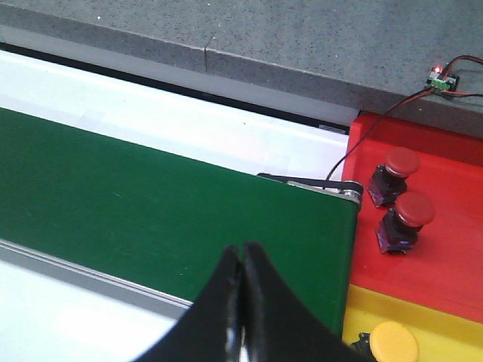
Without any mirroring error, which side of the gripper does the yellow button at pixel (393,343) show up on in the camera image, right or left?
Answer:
right
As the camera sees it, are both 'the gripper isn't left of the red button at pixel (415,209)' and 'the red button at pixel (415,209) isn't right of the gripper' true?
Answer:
no
